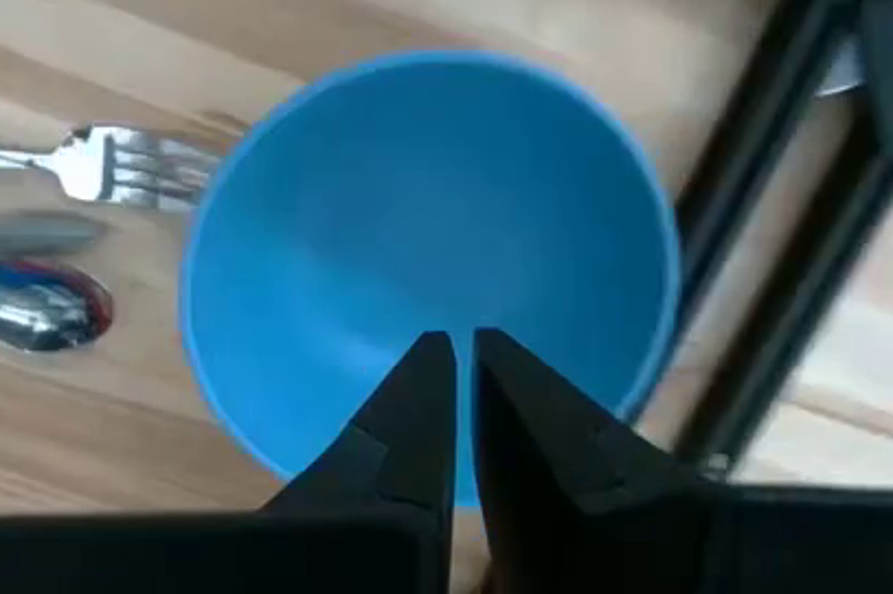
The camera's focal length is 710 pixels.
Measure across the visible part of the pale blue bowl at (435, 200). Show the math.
Physical span ≈ 14.8 cm
Edges: (192, 234), (671, 310)
Span in pixels = √((671 - 192)² + (310 - 234)²) = 485 px
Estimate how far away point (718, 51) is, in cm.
27.6
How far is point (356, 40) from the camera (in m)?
0.26
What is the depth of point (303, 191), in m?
0.25
